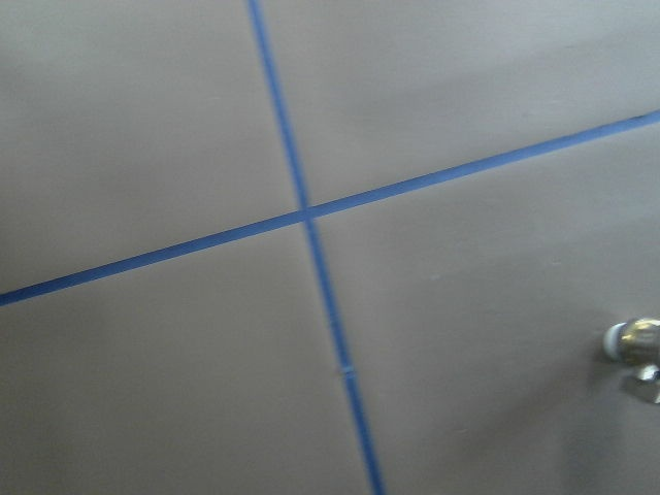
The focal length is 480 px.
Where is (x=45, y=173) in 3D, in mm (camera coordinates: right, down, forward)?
(-247, -66, 415)

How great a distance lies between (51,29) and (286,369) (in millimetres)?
369

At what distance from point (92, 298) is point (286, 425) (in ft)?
0.634

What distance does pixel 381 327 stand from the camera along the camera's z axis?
0.396 m

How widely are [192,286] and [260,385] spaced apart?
0.327 ft

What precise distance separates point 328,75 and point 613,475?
40.5cm

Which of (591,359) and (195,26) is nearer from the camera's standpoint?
(591,359)

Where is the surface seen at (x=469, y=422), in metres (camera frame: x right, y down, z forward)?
(0.112, 0.138, 0.386)

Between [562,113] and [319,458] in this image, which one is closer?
[319,458]

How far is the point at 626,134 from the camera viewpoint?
0.412 metres

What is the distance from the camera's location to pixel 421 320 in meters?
0.396

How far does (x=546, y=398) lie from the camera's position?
1.271ft

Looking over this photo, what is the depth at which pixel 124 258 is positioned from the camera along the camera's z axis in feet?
1.331

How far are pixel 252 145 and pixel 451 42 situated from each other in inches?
7.79

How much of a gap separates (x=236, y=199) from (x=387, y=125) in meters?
0.145

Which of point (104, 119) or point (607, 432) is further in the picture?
point (104, 119)

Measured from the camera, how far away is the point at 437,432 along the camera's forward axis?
385mm

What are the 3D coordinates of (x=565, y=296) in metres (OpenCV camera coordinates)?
(0.195, 0.038, 0.397)

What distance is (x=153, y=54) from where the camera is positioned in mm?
426

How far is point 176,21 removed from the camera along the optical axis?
0.430 metres

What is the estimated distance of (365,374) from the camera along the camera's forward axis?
1.285ft
